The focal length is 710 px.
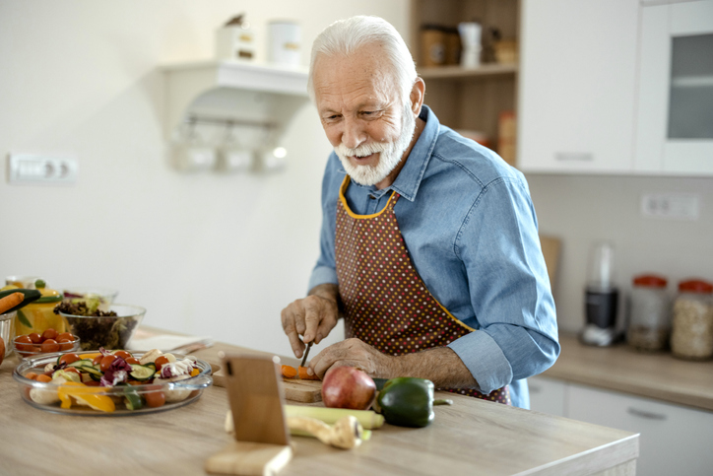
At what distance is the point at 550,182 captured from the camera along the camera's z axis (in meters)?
2.79

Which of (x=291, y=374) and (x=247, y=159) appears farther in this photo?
(x=247, y=159)

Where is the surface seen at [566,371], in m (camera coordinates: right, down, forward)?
(0.66, 0.42, 2.21)

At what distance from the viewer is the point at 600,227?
266cm

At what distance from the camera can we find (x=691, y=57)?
216 cm

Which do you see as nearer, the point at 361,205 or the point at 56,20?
the point at 361,205

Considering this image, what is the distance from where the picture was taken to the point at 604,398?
7.07 feet

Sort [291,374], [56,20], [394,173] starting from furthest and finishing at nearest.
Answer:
[56,20]
[394,173]
[291,374]

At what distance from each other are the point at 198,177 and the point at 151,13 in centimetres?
53

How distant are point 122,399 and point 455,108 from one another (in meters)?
2.32

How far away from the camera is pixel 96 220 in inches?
81.6

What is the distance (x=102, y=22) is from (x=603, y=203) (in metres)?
1.83

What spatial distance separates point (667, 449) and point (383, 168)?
133cm

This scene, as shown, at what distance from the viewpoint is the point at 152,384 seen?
1042 millimetres

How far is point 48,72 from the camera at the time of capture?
1937 mm

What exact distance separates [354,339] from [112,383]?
385mm

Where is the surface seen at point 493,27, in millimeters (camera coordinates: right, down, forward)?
(572, -878, 2943)

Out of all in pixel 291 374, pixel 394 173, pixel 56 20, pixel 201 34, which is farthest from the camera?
pixel 201 34

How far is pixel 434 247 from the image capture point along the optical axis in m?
1.32

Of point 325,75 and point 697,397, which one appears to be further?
point 697,397

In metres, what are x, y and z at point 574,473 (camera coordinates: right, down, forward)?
(0.28, 0.30, 0.90)

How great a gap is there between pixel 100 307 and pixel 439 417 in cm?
78

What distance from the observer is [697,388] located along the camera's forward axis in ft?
6.54
